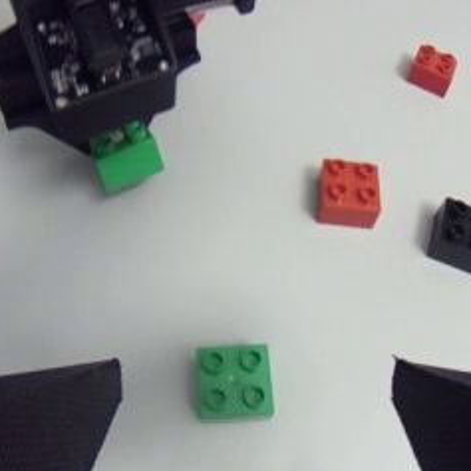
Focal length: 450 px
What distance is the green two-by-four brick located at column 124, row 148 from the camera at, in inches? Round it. about 8 in
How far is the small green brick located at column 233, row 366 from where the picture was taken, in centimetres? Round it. about 19 cm
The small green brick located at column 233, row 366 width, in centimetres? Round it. about 3 cm
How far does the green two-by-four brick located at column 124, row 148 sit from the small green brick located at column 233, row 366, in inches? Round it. about 4 in
